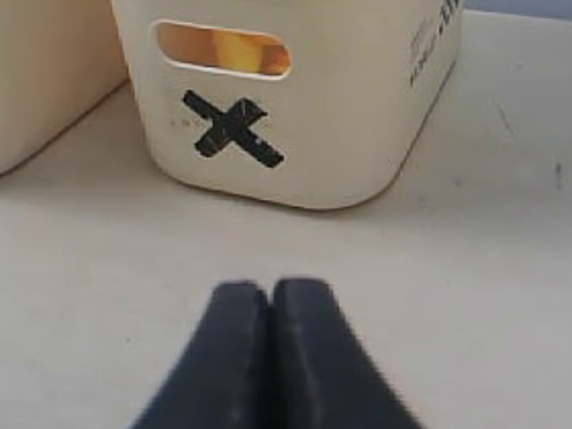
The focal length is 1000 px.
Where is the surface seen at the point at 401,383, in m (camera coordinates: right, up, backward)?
(0.052, -0.076, -0.475)

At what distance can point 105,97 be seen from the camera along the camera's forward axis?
680mm

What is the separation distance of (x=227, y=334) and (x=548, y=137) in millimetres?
540

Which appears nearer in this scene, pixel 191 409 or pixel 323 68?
pixel 191 409

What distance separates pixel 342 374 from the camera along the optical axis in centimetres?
9.5

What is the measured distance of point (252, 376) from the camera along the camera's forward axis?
9.6 centimetres

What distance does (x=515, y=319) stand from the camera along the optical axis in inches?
19.72

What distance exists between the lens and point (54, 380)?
1.609 feet

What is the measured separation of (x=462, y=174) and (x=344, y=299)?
0.123 m

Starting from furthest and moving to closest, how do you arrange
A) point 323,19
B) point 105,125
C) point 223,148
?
point 105,125, point 223,148, point 323,19

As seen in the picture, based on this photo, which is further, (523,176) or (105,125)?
(105,125)

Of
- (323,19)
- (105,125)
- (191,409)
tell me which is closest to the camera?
(191,409)

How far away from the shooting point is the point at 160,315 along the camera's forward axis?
0.519 m

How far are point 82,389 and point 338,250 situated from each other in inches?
5.94

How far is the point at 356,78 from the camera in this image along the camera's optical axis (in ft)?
1.663

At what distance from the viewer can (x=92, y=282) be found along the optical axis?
21.30 inches

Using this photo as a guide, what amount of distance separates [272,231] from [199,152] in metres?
0.061

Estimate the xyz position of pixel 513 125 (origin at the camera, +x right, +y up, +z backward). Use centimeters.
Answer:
(14.1, 5.5, -62.6)

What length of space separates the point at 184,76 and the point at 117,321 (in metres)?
0.131

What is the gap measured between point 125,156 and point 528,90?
26.4 cm

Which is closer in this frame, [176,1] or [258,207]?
[176,1]

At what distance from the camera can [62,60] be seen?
0.597 metres

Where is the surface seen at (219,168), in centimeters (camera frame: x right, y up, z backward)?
(-3.8, 2.6, -56.9)
